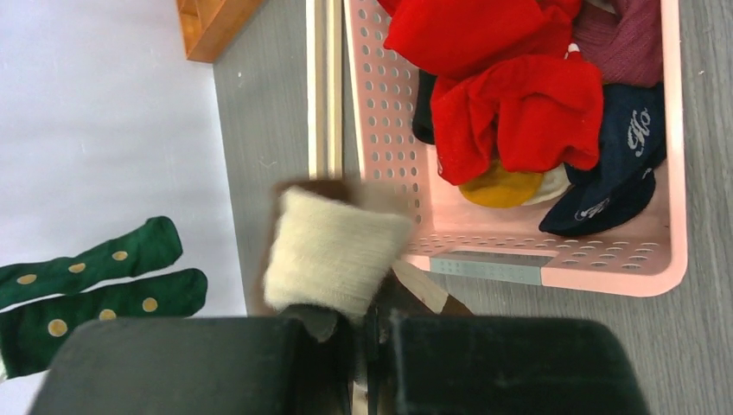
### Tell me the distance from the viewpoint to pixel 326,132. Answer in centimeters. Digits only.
44.1

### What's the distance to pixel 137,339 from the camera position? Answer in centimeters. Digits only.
3.3

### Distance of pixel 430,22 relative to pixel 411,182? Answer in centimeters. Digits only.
14.3

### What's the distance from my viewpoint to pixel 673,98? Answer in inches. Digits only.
6.3

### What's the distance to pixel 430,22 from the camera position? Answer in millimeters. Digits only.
234

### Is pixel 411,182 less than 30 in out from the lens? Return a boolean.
true

